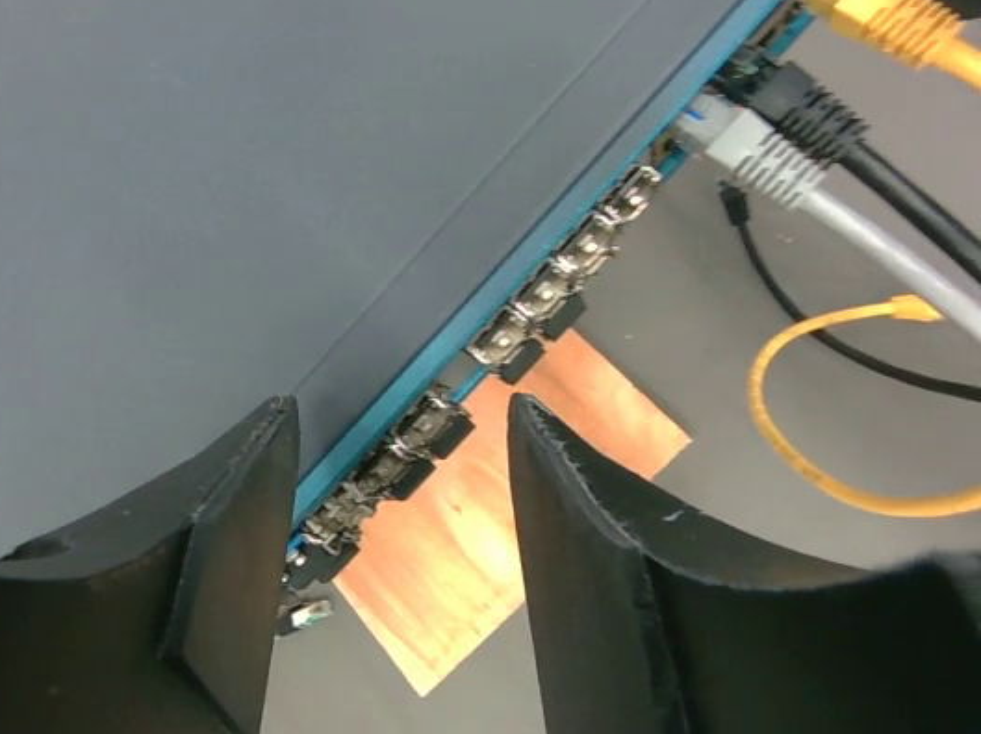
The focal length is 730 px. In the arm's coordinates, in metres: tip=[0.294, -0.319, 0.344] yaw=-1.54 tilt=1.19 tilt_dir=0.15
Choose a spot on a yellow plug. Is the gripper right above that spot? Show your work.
Yellow plug: at (866, 2)
Going straight down, the gripper lands at: (422, 424)
Error right in the image: about 0.101 m
Error up in the image: about 0.084 m
Image right, in the arm's axes = (cos(yaw), sin(yaw)) = (cos(-1.54), sin(-1.54)) = (0.031, -1.000)
Image up, in the arm's axes = (-sin(yaw), cos(yaw)) = (1.000, 0.031)
Move = error right * image right + error up * image up = 0.101 * (0.031, -1.000) + 0.084 * (1.000, 0.031) = (0.087, -0.098) m
New position = tip + move = (0.294, -0.319) + (0.087, -0.098) = (0.381, -0.417) m
Length of the move = sqrt(0.087^2 + (-0.098)^2) = 0.131 m
Lined up (within 0.02 m)? 0.131 >= 0.02, so no
